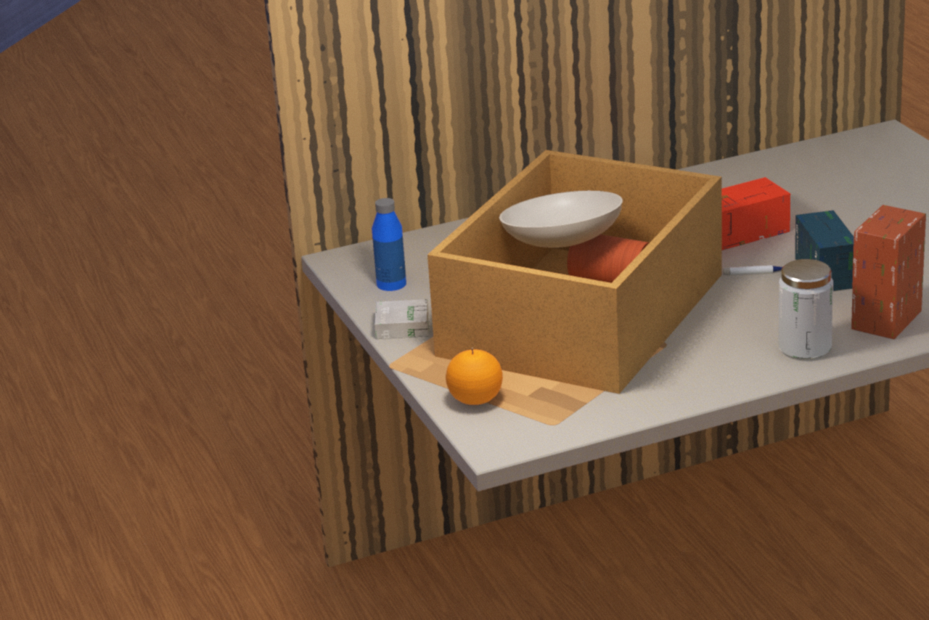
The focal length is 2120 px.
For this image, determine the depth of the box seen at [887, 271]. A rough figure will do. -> 3.1 meters.
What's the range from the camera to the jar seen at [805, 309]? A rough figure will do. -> 3.0 meters.
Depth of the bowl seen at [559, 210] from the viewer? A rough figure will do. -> 3.3 meters.
